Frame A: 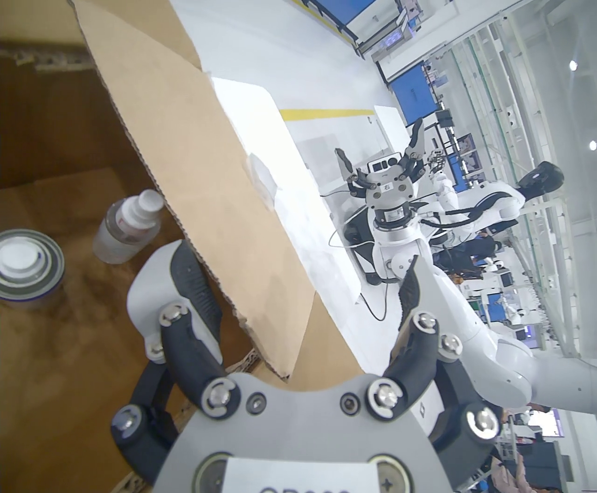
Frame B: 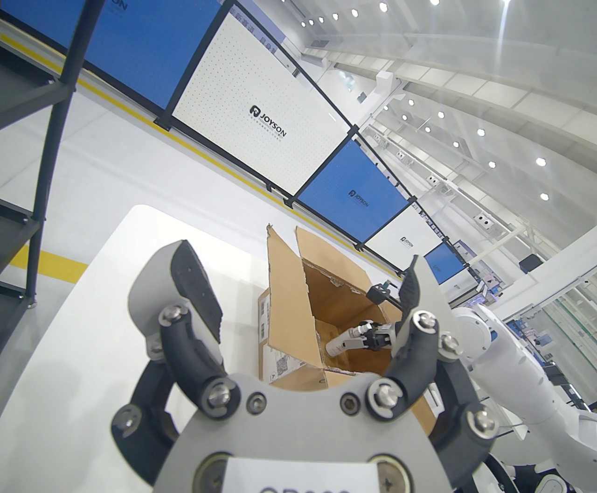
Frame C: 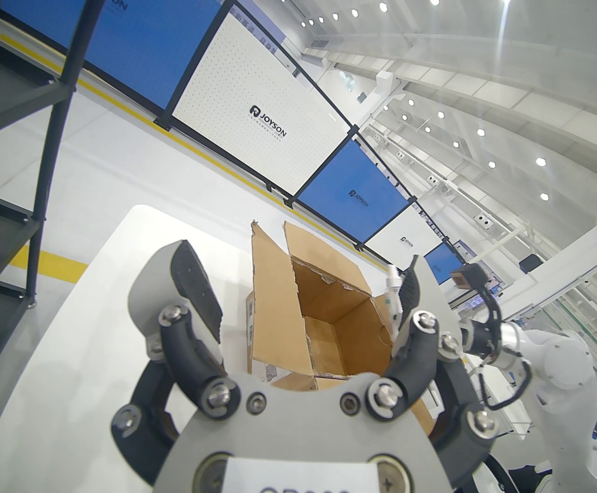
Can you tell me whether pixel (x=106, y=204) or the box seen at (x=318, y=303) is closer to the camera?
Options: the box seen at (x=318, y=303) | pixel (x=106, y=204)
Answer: the box seen at (x=318, y=303)
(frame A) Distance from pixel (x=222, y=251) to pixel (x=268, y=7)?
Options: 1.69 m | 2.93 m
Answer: 2.93 m
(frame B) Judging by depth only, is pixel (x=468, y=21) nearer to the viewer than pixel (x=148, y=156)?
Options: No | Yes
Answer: No
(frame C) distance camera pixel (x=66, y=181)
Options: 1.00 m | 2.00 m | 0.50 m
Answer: 1.00 m
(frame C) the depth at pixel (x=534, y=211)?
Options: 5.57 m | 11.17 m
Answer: 5.57 m
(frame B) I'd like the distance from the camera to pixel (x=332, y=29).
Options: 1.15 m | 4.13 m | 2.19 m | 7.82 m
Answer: 7.82 m
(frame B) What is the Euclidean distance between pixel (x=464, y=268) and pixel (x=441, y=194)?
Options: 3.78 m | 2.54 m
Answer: 3.78 m
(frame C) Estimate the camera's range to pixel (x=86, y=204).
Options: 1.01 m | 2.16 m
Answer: 1.01 m
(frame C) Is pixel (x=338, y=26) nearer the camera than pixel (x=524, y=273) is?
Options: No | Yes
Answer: No
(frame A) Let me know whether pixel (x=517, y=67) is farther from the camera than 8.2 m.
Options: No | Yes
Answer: No
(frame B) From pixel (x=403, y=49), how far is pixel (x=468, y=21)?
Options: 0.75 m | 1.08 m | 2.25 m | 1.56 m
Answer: 2.25 m
